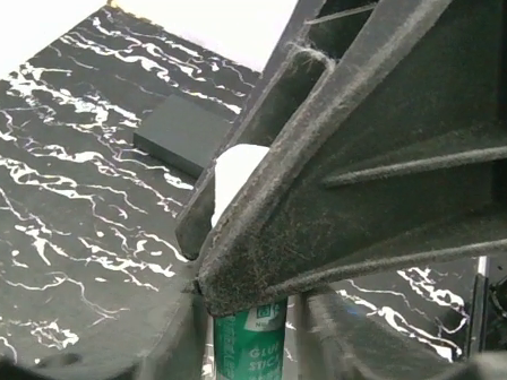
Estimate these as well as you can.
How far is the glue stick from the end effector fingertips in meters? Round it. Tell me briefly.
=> Around 0.03 meters to the glue stick.
